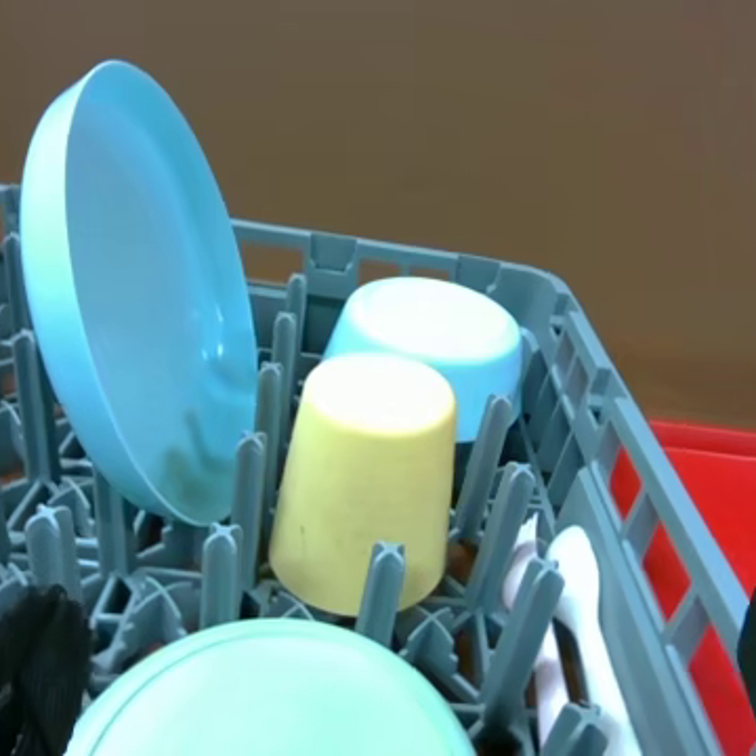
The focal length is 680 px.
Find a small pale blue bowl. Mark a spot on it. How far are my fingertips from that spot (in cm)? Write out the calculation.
Where the fingertips would meet: pixel (407, 620), depth: about 9.5 cm
Small pale blue bowl: pixel (421, 318), depth: about 35.4 cm
Forward = object depth - fingertip depth = 35.4 - 9.5 = 25.9 cm
Right of the fingertips: about 0.4 cm
Down from the fingertips: about -6.5 cm
Total distance = sqrt(forward^2 + right^2 + down^2) = sqrt(25.9^2 + 0.4^2 + (-6.5)^2) = 26.7 cm
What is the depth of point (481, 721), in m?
0.252
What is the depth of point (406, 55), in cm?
51.2
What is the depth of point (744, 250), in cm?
60.3
